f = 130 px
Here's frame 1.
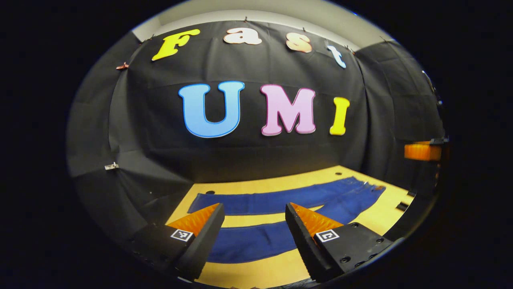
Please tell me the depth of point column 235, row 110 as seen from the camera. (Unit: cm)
About 54.8 cm.
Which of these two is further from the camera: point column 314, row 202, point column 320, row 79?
Point column 320, row 79.
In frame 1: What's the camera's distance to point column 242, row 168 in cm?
About 68.8 cm.
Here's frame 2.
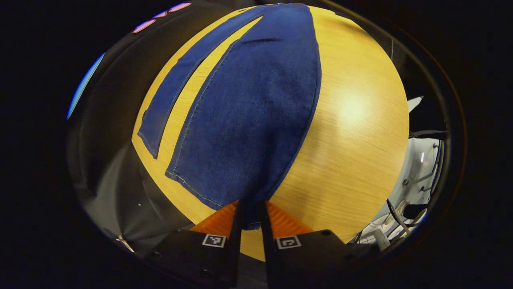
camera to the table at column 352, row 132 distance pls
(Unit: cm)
About 11.4 cm.
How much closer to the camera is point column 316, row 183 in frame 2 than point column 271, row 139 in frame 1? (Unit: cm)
53.1 cm.
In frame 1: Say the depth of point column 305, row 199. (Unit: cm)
About 52.3 cm.
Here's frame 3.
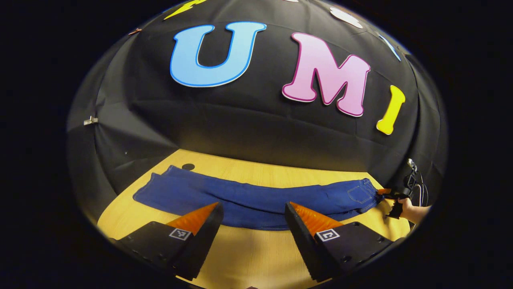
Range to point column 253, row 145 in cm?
About 50.5 cm.
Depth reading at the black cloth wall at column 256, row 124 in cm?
About 43.7 cm.
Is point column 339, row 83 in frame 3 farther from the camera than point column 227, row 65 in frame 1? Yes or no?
No.
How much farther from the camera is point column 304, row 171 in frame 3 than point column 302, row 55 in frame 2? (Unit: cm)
40.8 cm.
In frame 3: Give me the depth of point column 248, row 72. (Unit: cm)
About 32.0 cm.
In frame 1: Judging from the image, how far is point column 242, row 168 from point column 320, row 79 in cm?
About 79.3 cm.
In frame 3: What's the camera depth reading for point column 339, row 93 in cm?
About 31.3 cm.
